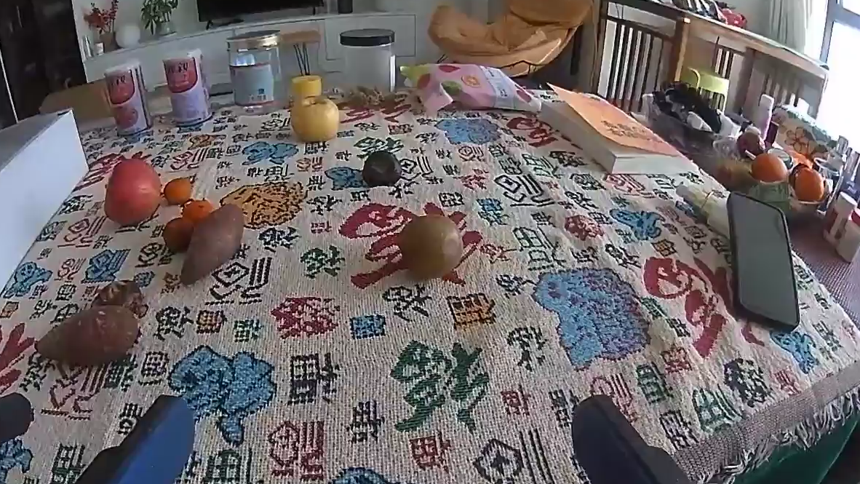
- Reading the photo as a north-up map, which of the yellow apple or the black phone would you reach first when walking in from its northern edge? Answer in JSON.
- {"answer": "the yellow apple"}
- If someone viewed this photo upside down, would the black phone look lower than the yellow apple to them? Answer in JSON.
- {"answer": "no"}
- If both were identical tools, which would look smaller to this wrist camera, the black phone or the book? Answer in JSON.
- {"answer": "the book"}
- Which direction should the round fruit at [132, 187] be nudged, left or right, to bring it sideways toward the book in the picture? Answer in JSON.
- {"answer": "right"}
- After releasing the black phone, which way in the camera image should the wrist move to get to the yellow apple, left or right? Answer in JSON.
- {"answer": "left"}
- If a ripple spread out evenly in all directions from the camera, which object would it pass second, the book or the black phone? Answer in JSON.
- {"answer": "the book"}
